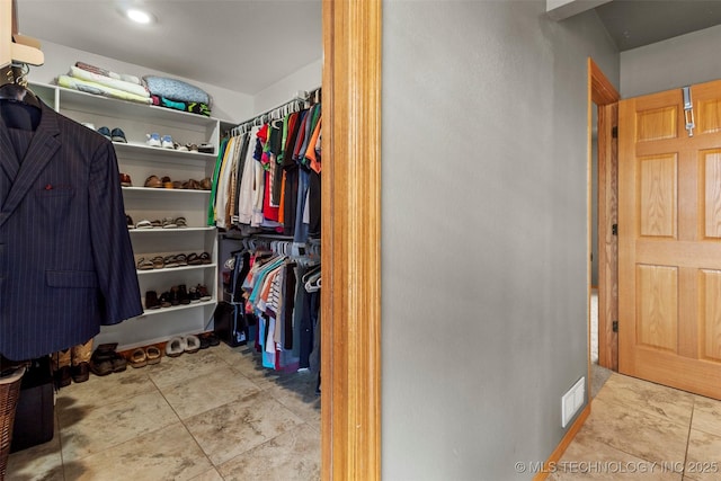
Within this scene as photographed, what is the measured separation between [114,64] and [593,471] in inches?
164

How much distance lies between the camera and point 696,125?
7.03 ft

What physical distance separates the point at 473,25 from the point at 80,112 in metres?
2.93

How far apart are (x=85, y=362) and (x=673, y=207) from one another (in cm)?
423

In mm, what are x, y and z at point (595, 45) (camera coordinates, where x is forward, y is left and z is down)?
(2045, -1449, -1203)

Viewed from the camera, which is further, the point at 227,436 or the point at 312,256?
the point at 312,256

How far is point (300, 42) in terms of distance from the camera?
2.53 metres

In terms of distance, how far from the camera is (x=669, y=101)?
2248 mm

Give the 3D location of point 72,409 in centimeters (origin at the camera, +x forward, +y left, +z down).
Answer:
(196, 170, 100)

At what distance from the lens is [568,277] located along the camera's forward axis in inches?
66.9

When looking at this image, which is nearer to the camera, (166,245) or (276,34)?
(276,34)

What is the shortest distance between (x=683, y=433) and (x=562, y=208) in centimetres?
144

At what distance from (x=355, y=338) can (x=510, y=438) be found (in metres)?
0.96

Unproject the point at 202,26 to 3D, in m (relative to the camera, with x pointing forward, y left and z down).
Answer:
(2.28, 1.09, -1.47)

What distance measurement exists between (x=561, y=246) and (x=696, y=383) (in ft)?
5.39

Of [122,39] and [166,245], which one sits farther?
[166,245]

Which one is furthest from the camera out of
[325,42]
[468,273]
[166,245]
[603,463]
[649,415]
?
[166,245]

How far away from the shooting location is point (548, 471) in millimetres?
1521

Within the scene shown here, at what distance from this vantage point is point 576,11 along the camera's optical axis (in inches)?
57.3

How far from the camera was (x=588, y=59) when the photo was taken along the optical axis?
75.8 inches

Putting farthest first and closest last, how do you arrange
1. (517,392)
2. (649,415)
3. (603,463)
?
1. (649,415)
2. (603,463)
3. (517,392)

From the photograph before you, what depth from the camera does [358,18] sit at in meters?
0.71

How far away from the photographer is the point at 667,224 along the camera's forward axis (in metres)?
2.28
